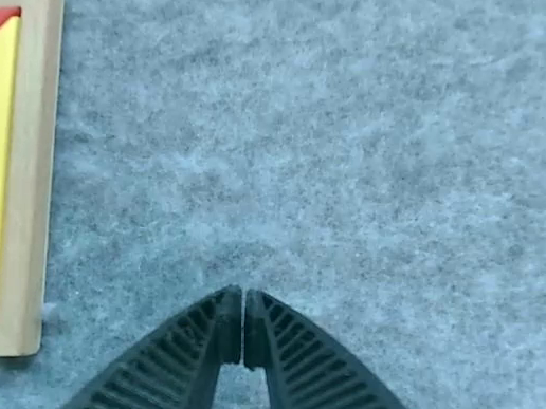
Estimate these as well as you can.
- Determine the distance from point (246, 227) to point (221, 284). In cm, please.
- 2 centimetres
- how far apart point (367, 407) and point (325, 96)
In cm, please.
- 9 centimetres
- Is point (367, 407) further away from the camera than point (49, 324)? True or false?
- false
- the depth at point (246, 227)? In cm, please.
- 14 centimetres
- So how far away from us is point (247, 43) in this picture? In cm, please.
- 15 centimetres
